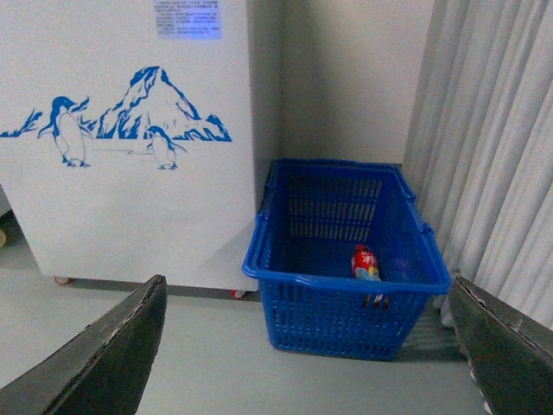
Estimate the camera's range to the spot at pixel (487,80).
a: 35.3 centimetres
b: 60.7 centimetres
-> b: 60.7 centimetres
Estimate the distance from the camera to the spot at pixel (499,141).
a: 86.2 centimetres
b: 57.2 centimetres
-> b: 57.2 centimetres
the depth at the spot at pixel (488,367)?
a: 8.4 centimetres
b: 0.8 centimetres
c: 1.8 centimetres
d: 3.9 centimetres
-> a: 8.4 centimetres
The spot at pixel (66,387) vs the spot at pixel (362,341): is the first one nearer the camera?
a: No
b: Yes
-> b: Yes
